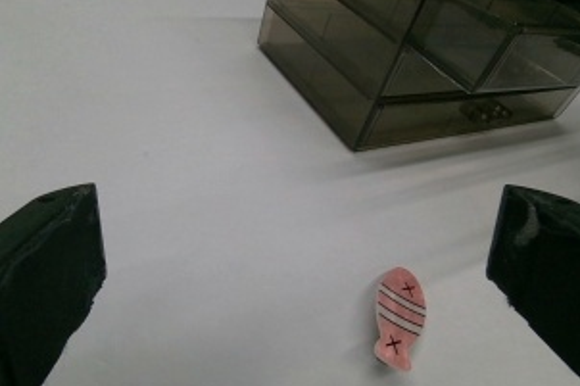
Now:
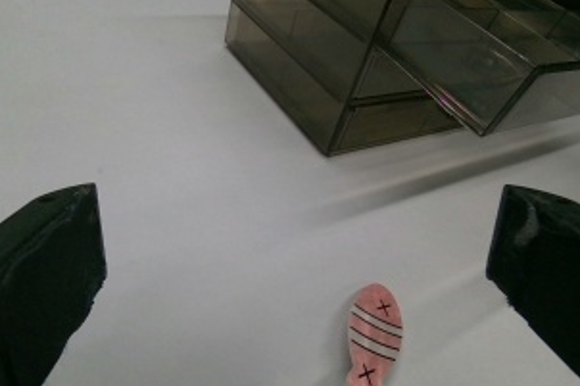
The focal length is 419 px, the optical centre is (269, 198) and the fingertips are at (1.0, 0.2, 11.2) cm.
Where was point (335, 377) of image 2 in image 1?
[362, 347]
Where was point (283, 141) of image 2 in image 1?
[311, 138]
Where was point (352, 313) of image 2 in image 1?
[379, 291]
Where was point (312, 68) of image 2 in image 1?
[343, 68]
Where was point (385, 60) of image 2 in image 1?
[415, 62]
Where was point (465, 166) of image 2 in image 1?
[486, 166]
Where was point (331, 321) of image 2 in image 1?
[354, 304]
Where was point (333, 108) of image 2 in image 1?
[362, 106]
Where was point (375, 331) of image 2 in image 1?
[401, 308]
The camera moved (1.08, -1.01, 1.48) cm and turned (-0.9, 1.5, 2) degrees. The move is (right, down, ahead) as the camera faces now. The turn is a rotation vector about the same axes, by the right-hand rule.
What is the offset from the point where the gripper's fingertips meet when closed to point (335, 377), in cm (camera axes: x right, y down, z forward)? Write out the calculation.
In image 1: (362, 347)
Lens distortion: small
Without the rotation = (362, 347) rotated by (0.9, -1.5, -2) degrees = (355, 336)
Disparity in y = 336 - 377 = -41 px
Pixels from centre = 336 - 198 = 138 px
Depth = (focal length × move down - pixels from centre × move ahead) / disparity = (419 × (-1.01) - 138 × 1.48) / (-41) = (-423.19 - 204.24) / (-41) = -627.43 / (-41) = 15.3 cm
Right of the camera = (x - centre x) × depth / focal length = (335 - 269) × 15.3 / 419 = 2.4 cm
Down from the camera = (y - centre y) × depth / focal length = (377 - 198) × 15.3 / 419 = 6.5 cm
Offset = (right, down, depth) - fingertips = (2.4, 6.5, 15.3) - (1.0, 0.2, 11.2) = (1.4, 6.3, 4.1) cm
Between the fingers? no
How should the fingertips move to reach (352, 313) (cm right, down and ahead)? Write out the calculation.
In image 1: (379, 291)
Lens distortion: small
Without the rotation = (379, 291) rotated by (0.9, -1.5, -2) degrees = (370, 280)
Disparity in y = 280 - 313 = -33 px
Pixels from centre = 280 - 198 = 82 px
Depth = (focal length × move down - pixels from centre × move ahead) / disparity = (419 × (-1.01) - 82 × 1.48) / (-33) = (-423.19 - 121.36) / (-33) = -544.55 / (-33) = 16.5 cm
Right of the camera = (x - centre x) × depth / focal length = (352 - 269) × 16.5 / 419 = 3.3 cm
Down from the camera = (y - centre y) × depth / focal length = (313 - 198) × 16.5 / 419 = 4.5 cm
Offset = (right, down, depth) - fingertips = (3.3, 4.5, 16.5) - (1.0, 0.2, 11.2) = (2.3, 4.3, 5.3) cm
Between the fingers? no
